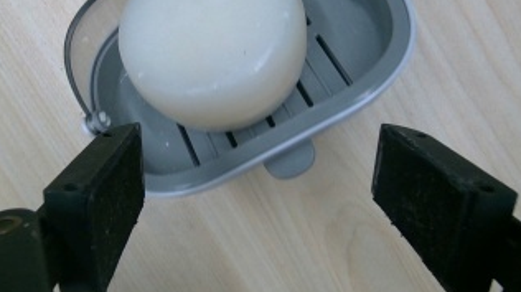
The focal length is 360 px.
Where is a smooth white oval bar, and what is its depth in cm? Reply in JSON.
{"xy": [213, 35], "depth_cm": 9.2}
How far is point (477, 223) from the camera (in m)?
0.066
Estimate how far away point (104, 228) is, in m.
0.072
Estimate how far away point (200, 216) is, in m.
0.193
